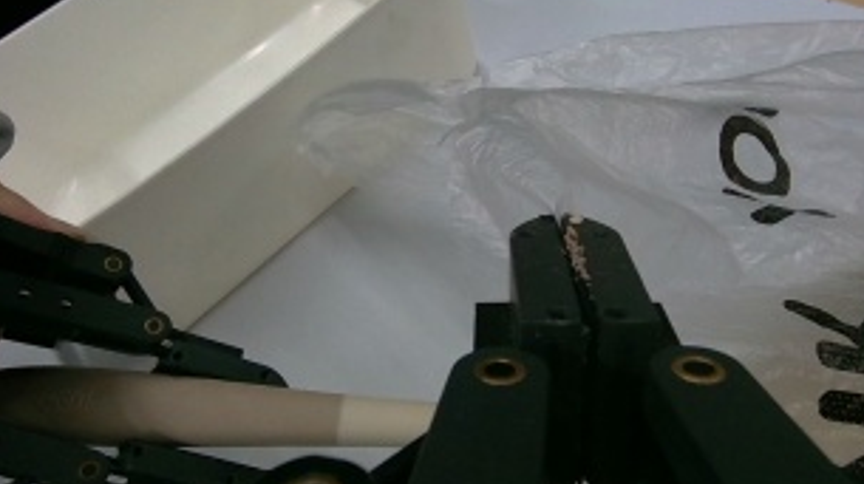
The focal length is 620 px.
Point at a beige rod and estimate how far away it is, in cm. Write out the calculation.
Position in the image: (83, 403)
Edges: (191, 442), (193, 380)
Apparent size = sqrt((193 - 191)**2 + (442 - 380)**2) = 62 px
Real size ~ 1.8 cm
Depth = focal length * real size / apparent size = 620 * 1.8 / 62 = 18.0 cm
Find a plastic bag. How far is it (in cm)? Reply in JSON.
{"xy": [837, 174], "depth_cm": 26.4}
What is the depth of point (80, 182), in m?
0.41
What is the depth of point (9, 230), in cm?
16.6
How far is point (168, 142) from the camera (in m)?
0.42
